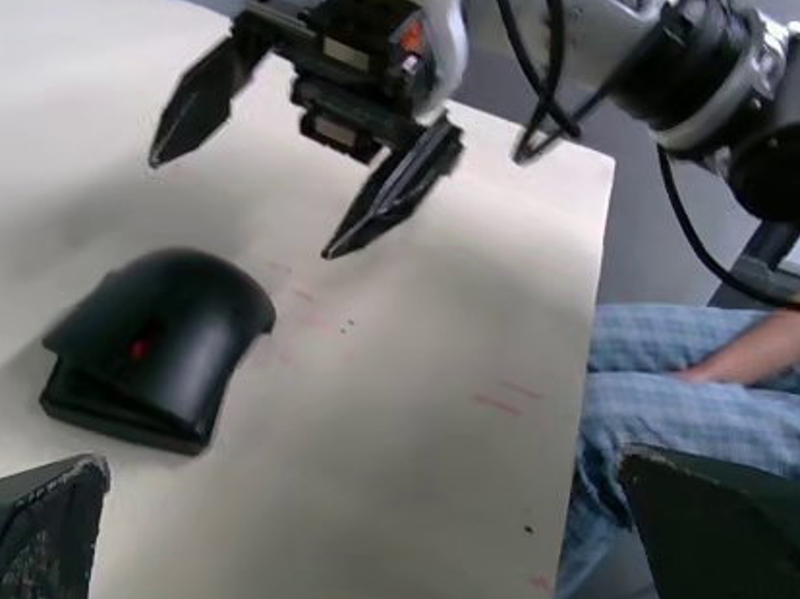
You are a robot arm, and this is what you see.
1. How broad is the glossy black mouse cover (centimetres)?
~6.0 centimetres
